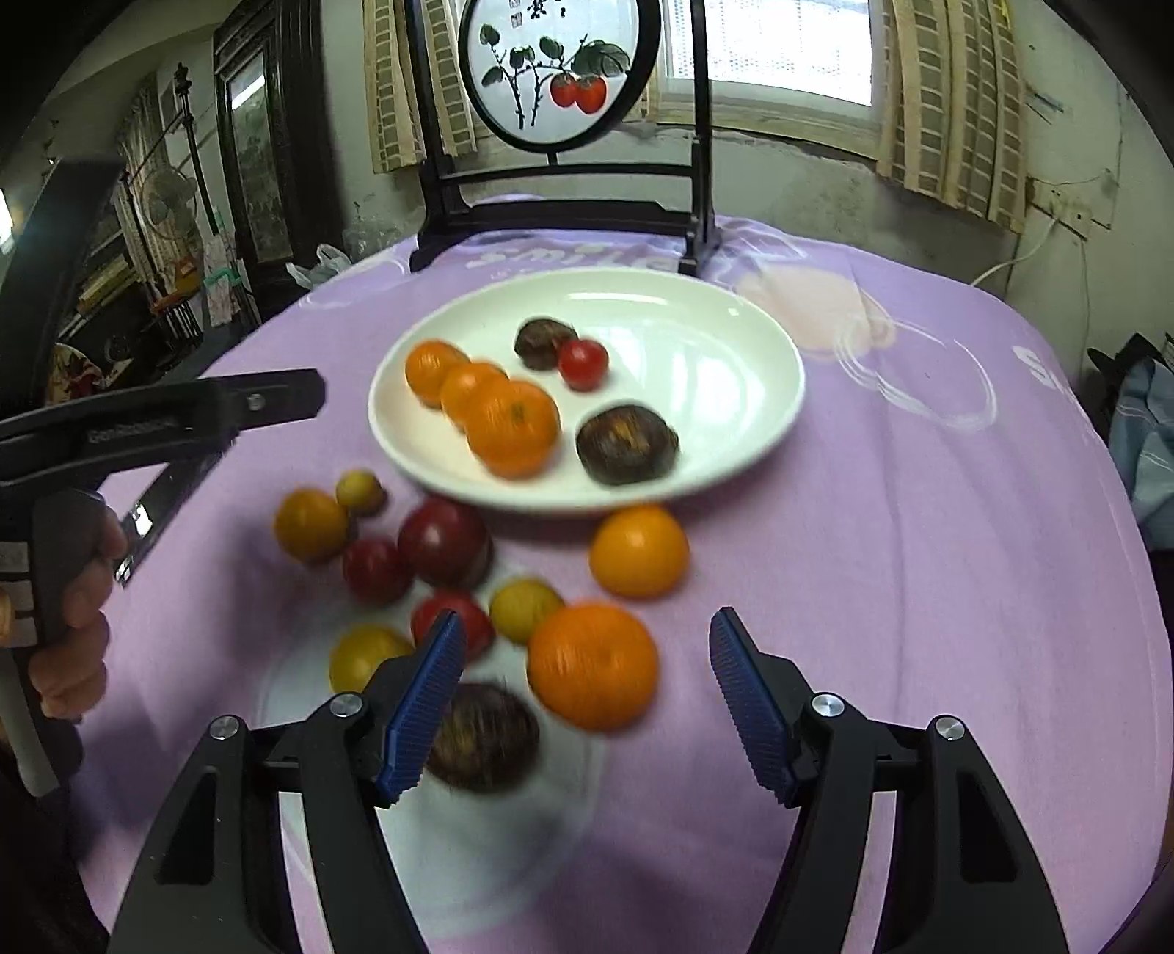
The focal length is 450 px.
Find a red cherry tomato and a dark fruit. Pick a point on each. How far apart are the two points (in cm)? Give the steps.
Red cherry tomato: at (582, 362), depth ≈ 25.1 cm
Dark fruit: at (481, 738), depth ≈ 12.8 cm
Offset across the image ≈ 15.8 cm
Depth offset = 25.1 - 12.8 = 12.3 cm
Total distance = √(offset across the image² + depth offset²) = √(15.8² + 12.3²) = 20.0 cm
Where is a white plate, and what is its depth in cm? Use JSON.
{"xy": [704, 323], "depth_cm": 30.2}
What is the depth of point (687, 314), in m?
0.311
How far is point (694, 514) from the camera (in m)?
0.209
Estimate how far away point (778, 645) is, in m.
0.162
